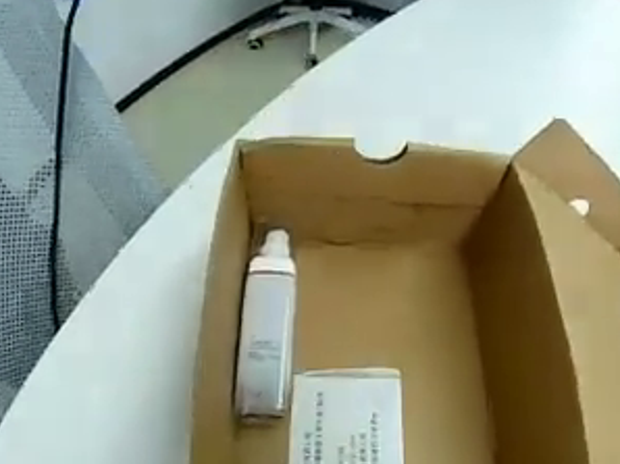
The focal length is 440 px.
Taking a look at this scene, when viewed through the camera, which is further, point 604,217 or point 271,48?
point 271,48

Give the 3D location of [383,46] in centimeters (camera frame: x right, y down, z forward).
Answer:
(8.0, -22.4, 48.5)

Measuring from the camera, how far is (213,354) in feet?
0.575

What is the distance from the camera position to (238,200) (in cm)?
23.4

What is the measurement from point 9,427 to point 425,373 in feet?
0.883

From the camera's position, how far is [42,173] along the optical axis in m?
0.256

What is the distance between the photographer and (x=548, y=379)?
6.78 inches

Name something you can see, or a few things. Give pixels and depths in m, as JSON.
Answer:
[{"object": "white bottle", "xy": [263, 350], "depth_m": 0.220}, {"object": "box", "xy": [377, 302], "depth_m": 0.268}]

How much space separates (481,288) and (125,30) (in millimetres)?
1678

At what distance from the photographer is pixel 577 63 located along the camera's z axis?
21.16 inches

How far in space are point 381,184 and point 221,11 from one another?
1.967 meters

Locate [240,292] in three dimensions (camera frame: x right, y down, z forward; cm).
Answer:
(-3.9, 3.3, 24.2)

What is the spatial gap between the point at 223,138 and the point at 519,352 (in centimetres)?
148.1

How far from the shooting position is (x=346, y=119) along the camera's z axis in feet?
1.274

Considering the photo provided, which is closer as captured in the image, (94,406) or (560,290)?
(560,290)

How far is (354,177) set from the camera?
24.7 centimetres

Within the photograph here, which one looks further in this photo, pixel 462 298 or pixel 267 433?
pixel 462 298

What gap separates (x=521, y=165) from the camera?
0.764 feet
